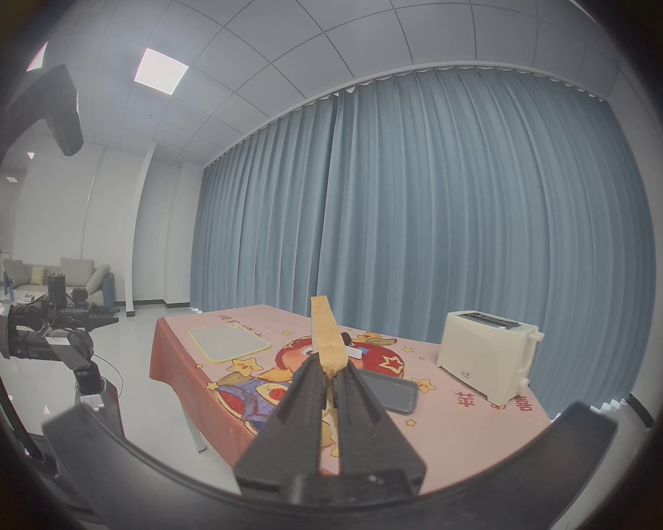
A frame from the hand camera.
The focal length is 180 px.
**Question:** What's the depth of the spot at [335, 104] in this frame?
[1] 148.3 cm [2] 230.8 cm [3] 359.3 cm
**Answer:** [1] 148.3 cm

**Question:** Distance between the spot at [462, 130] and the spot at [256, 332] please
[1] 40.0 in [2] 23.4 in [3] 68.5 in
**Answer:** [3] 68.5 in

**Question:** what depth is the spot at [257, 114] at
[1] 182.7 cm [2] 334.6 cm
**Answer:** [1] 182.7 cm

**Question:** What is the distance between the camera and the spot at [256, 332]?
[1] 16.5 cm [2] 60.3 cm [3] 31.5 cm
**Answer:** [2] 60.3 cm

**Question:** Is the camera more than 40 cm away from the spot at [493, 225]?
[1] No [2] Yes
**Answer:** [2] Yes

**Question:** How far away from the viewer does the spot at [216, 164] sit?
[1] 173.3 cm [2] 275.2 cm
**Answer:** [2] 275.2 cm

